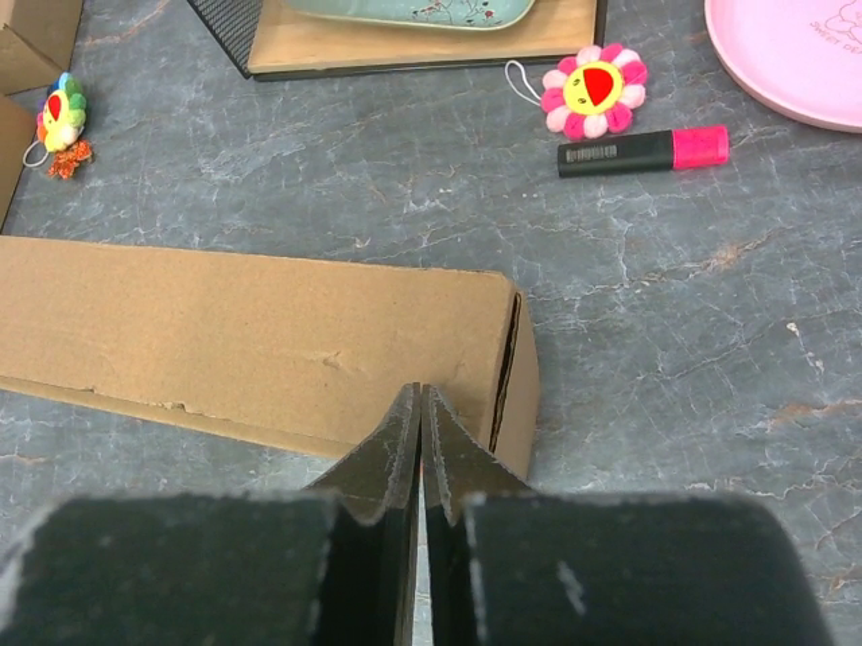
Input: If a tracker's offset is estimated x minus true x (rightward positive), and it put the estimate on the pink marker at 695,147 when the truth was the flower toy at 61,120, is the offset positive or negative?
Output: positive
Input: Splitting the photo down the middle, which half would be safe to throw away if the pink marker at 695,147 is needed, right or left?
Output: left
